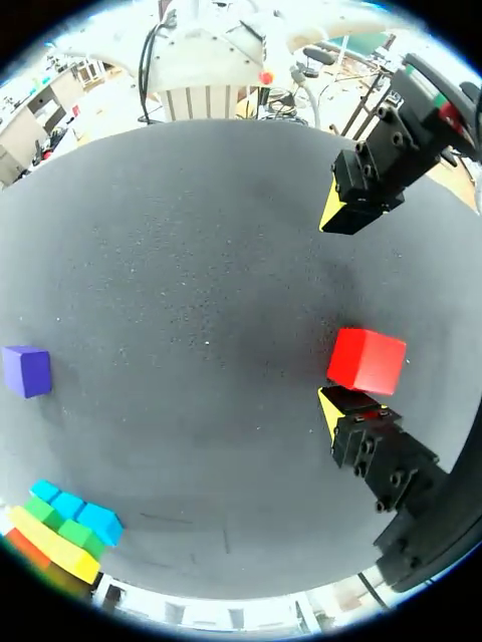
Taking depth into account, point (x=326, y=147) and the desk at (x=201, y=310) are 6.3 inches apart.
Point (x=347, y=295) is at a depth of 4.5 inches.
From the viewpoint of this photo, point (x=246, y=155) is 4.7 inches away.
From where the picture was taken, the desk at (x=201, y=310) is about 4.3 inches away.
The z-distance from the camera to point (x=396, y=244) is 4.8 inches.
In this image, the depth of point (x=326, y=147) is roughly 4.9 inches.
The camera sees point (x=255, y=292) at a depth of 4.4 inches.
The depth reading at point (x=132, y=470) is 3.8 inches.
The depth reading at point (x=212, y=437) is 4.1 inches.
